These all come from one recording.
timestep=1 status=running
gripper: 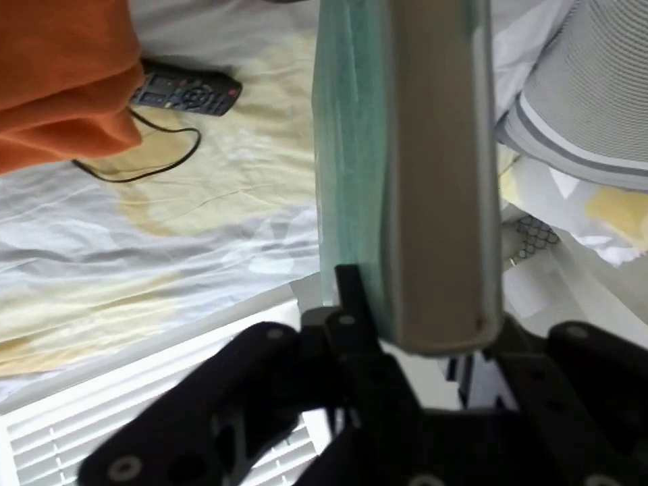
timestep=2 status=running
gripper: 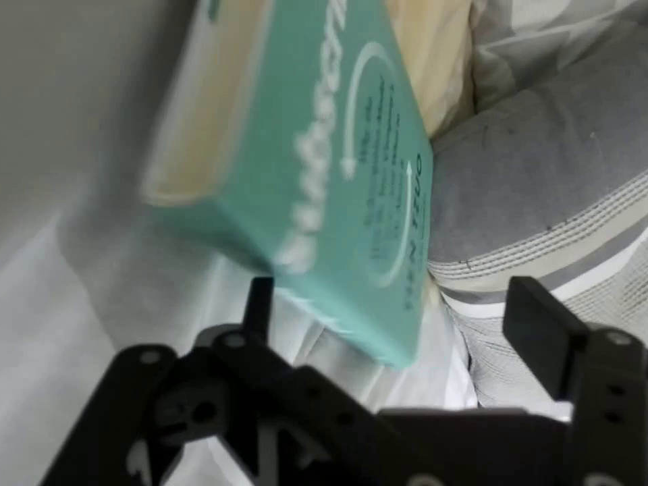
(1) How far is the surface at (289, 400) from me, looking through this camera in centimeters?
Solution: It's 8.9 cm away.
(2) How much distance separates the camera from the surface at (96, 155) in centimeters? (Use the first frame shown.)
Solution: Looks like 37.7 cm.
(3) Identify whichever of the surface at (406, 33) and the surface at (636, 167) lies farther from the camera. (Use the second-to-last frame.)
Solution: I'd go with the surface at (636, 167).
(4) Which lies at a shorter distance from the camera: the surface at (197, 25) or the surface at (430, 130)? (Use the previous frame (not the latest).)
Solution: The surface at (430, 130), it seems.
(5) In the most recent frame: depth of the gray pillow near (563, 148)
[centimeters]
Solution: Approximately 35.6 cm.
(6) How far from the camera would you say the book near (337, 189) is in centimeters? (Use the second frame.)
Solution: I'd estimate 18.4 cm.
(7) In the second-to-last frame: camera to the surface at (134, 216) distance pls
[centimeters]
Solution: Close to 61.7 cm.
